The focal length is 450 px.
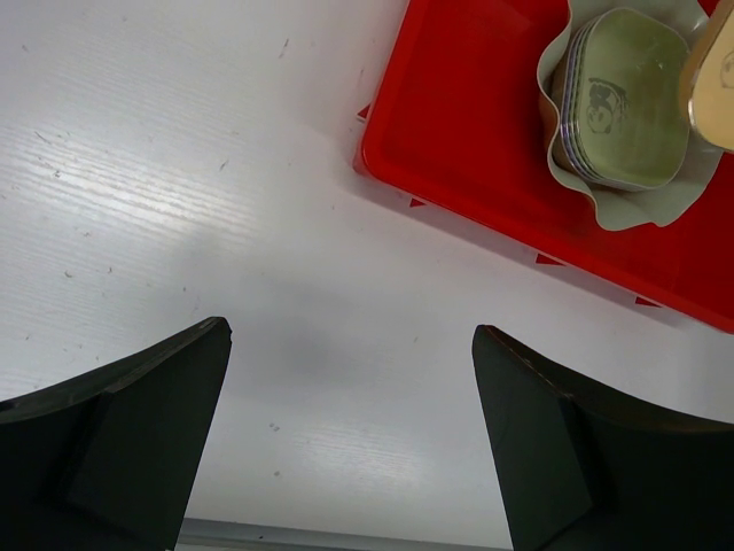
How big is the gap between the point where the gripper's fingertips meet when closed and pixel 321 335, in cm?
23.0

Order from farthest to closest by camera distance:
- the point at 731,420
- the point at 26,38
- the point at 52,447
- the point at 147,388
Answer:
the point at 731,420 → the point at 26,38 → the point at 147,388 → the point at 52,447

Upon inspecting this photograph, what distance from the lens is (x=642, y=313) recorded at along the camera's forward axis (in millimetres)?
503

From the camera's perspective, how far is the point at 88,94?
11.94 inches

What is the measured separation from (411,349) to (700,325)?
0.386 metres

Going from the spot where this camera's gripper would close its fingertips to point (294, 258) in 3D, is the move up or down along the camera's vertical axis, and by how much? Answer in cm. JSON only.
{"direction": "up", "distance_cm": 3.3}

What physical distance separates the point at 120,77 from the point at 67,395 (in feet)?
0.989

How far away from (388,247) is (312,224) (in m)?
0.069

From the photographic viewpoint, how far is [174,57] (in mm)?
319

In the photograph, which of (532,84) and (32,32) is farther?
(532,84)

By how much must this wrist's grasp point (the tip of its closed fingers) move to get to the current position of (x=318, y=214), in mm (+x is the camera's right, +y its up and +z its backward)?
(-33, 70, -216)

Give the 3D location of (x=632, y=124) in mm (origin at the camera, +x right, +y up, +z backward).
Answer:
(258, 151, -434)

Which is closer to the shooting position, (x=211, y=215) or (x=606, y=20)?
(x=211, y=215)

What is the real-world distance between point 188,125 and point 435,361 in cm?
28.3

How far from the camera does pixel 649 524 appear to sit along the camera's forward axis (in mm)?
61

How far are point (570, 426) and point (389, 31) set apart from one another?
37.4 centimetres

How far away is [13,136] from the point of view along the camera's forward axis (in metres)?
0.291

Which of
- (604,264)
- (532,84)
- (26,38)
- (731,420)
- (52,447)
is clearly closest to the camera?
(52,447)

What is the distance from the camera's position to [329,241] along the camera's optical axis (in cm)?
37.1

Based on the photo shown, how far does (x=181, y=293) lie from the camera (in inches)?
13.20

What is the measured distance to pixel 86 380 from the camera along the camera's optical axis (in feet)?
0.301

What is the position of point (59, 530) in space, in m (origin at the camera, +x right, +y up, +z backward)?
(-0.050, -0.041, -0.073)

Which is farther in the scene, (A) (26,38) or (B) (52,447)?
(A) (26,38)

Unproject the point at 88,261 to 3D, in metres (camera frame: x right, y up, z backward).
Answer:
(-0.195, 0.013, -0.312)

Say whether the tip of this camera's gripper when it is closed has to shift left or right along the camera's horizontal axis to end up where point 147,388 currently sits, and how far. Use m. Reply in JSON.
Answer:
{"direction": "left", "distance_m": 0.041}

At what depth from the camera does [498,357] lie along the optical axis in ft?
0.393

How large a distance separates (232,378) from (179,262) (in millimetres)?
98
